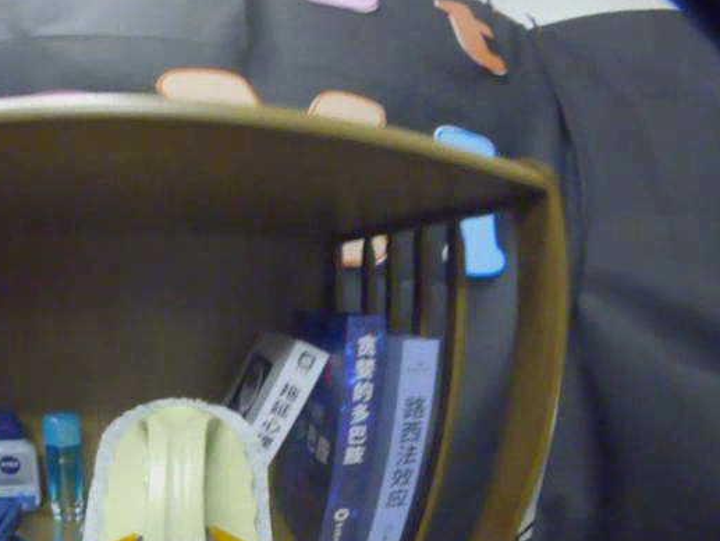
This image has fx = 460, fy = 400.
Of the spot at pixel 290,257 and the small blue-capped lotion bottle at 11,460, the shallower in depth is the small blue-capped lotion bottle at 11,460.
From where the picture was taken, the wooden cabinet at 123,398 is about 0.454 meters away.
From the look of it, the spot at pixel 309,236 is 0.543 meters from the camera.
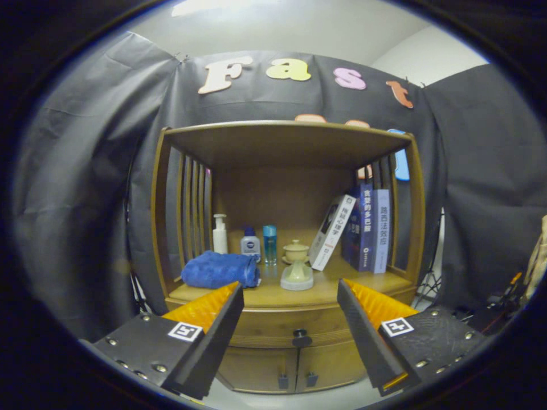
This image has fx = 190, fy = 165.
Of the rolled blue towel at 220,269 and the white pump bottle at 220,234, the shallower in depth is the rolled blue towel.
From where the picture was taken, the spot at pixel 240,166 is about 0.635 meters away.
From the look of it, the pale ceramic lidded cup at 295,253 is 0.538 meters from the camera.
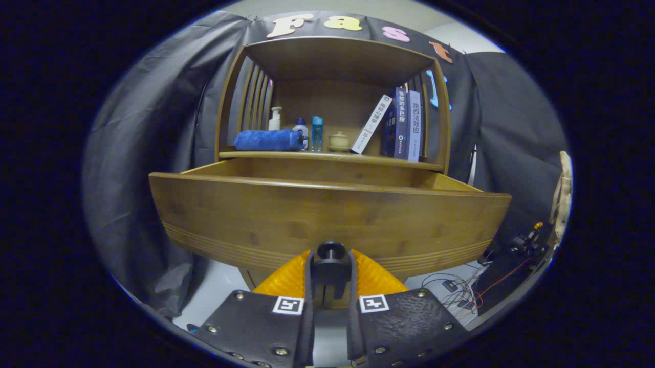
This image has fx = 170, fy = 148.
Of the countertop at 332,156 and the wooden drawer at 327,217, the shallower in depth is the wooden drawer.
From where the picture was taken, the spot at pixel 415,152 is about 0.427 meters away.
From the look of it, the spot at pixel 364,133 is 0.482 meters from the camera.
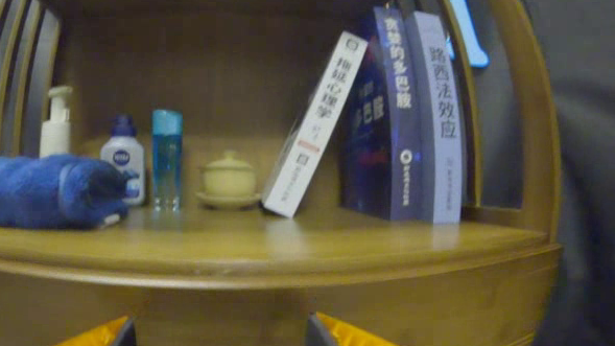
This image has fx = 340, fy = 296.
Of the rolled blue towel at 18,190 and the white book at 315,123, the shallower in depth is the rolled blue towel.
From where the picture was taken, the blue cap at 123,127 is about 0.409 meters away.
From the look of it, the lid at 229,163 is 0.402 meters from the camera.
